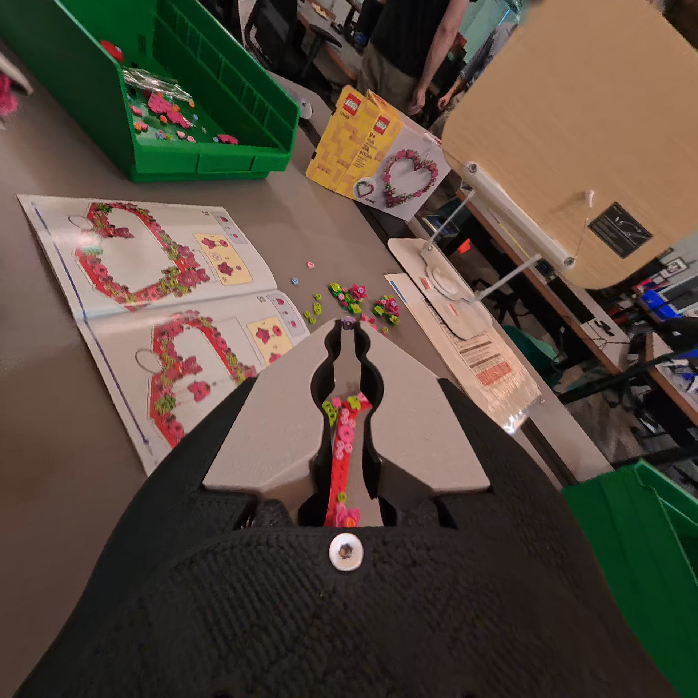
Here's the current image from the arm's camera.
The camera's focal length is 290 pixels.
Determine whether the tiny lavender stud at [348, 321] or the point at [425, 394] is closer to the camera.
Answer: The point at [425, 394]
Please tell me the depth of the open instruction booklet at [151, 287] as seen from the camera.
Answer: 9.5 inches
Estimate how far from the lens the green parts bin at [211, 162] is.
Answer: 12.7 inches
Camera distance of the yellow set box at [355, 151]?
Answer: 18.5 inches
